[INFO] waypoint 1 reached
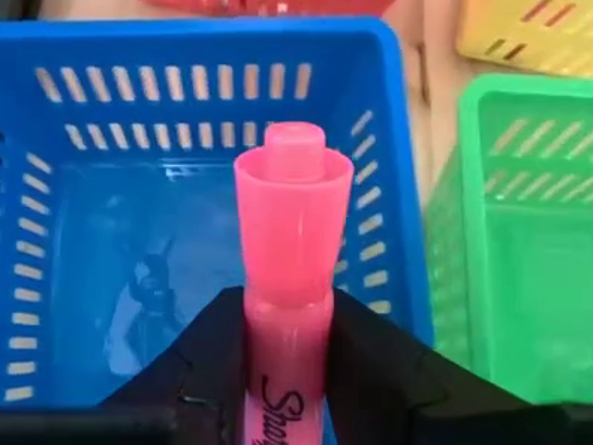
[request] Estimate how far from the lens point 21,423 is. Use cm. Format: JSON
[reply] {"answer_cm": 3.3}
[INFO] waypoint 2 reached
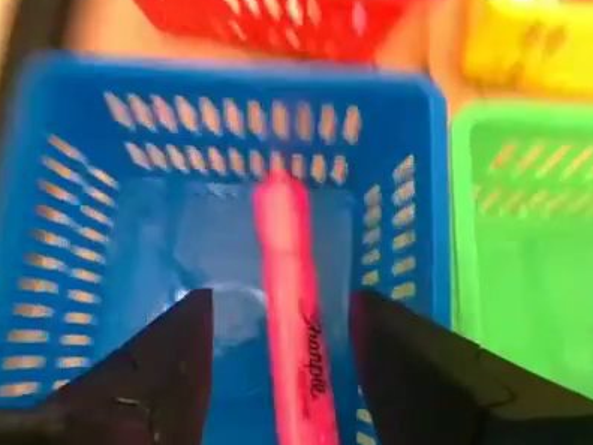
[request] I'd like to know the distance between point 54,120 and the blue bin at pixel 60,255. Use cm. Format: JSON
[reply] {"answer_cm": 4.0}
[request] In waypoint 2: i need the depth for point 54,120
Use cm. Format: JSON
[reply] {"answer_cm": 13.4}
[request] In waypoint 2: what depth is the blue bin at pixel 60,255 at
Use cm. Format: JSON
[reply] {"answer_cm": 14.1}
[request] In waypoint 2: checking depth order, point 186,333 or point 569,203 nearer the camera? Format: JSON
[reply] {"answer": "point 186,333"}
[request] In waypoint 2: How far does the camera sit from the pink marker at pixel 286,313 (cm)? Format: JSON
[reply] {"answer_cm": 15.2}
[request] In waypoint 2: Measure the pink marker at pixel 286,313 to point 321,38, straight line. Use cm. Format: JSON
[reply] {"answer_cm": 9.6}
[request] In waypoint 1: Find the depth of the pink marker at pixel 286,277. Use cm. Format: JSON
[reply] {"answer_cm": 8.0}
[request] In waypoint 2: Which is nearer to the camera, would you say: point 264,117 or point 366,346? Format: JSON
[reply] {"answer": "point 366,346"}
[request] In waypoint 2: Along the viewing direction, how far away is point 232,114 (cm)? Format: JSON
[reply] {"answer_cm": 14.1}
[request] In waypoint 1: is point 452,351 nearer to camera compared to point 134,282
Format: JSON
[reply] {"answer": true}
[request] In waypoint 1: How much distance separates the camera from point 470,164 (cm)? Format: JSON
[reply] {"answer_cm": 11.3}
